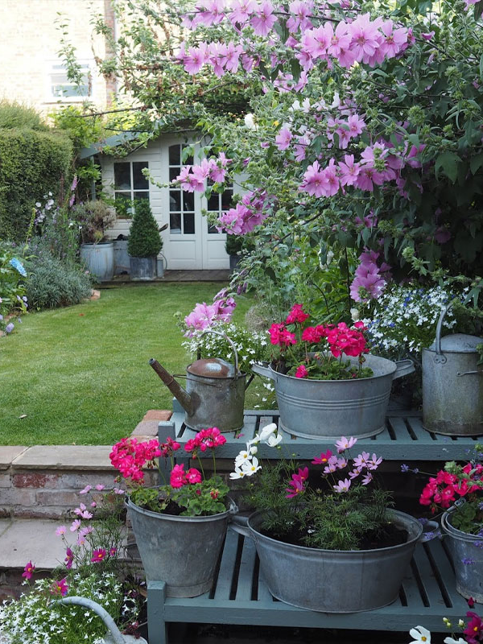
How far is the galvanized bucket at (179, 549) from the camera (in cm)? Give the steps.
Edge pixels: (127, 514), (232, 514)
Physical span ≈ 29.4 cm
Apparent span = 232 - 127 = 105 px
Focal length ≈ 740 px
Depth = focal length * physical span / apparent span = 740 * 29.4 / 105 = 207.2 cm
